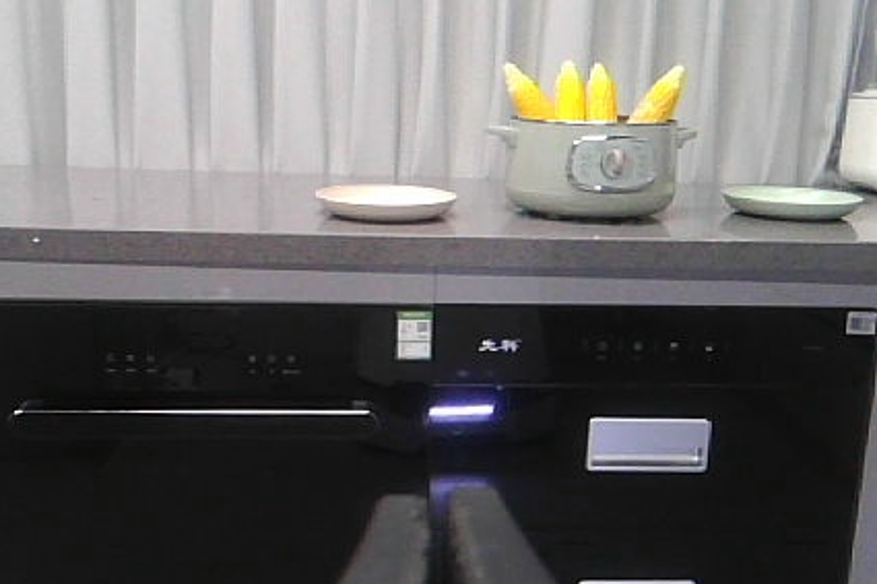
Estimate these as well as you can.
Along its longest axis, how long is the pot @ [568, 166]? Roughly 0.7 ft.
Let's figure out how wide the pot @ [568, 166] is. About 0.4 ft, judging by the image.
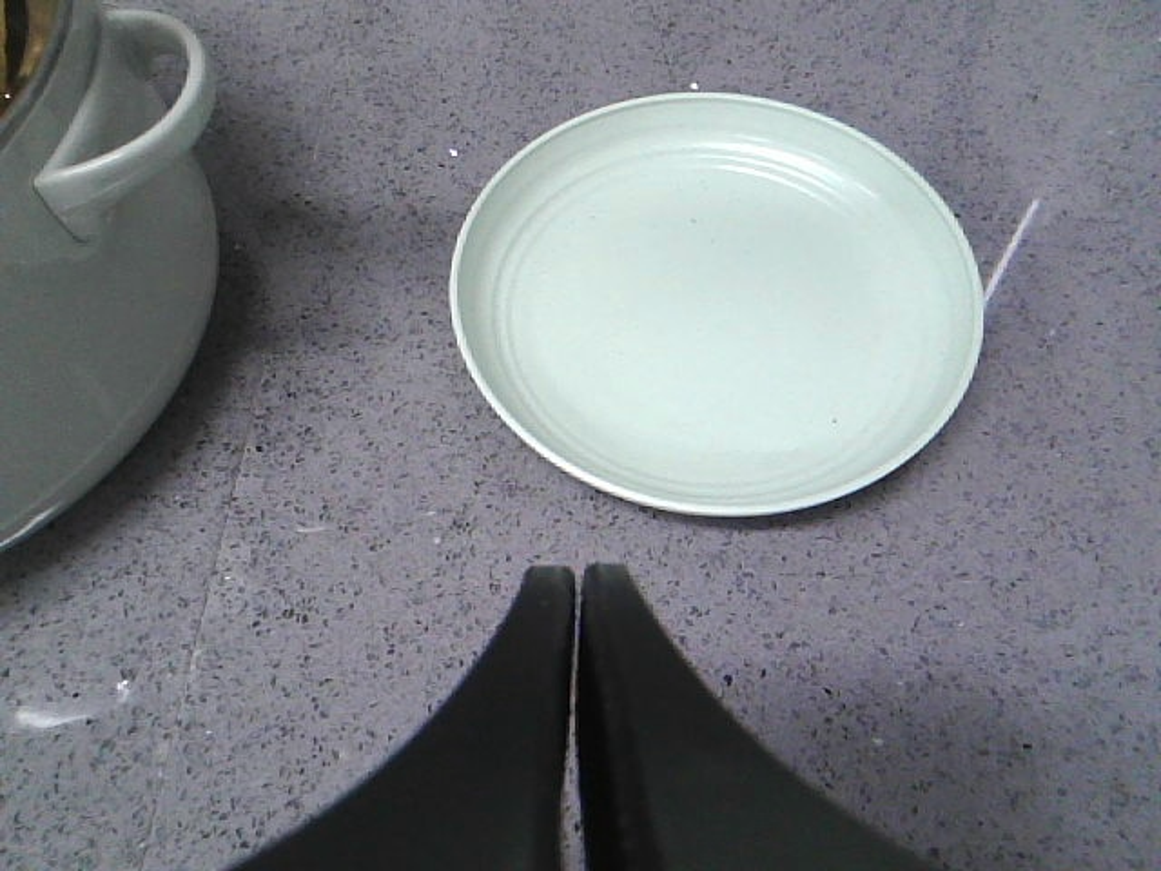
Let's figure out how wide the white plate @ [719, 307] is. About 0.6 ft, judging by the image.
